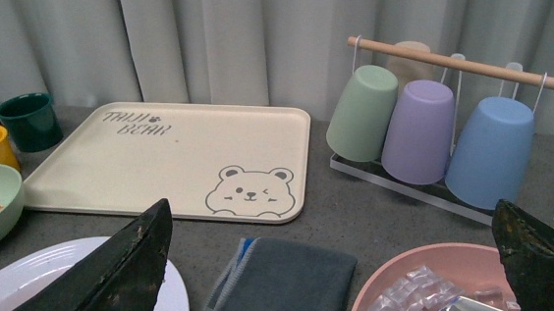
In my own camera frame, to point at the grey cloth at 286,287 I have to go down.
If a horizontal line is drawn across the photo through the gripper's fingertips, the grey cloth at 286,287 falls below it.
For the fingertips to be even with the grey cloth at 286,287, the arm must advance 17 centimeters.
